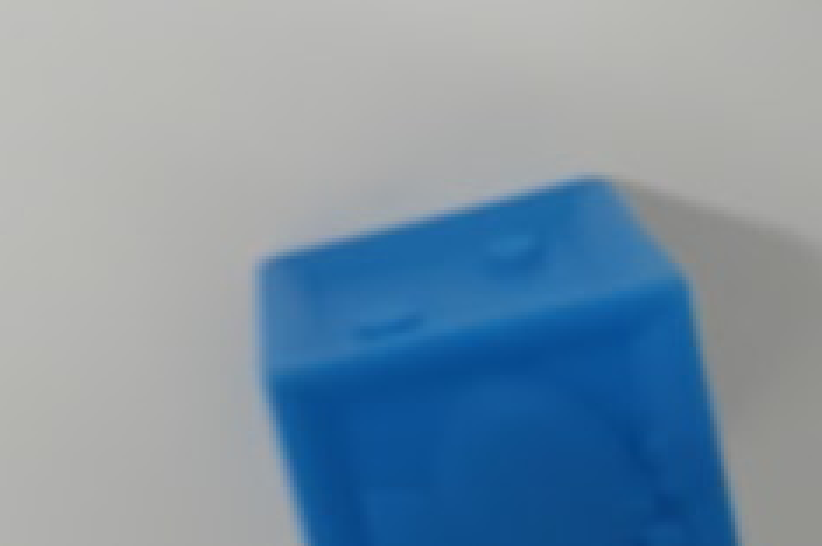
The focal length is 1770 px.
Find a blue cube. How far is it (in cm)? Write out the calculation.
Location: (487, 386)
Edges: (299, 493), (709, 404)
Size in the image = sqrt((709 - 299)**2 + (493 - 404)**2) = 420 px
Physical size ~ 5.3 cm
Distance from the camera = focal length * physical size / size in the image = 1770 * 5.3 / 420 = 22.3 cm
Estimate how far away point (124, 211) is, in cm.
26.7
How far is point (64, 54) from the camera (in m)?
0.260
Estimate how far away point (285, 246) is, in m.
0.269
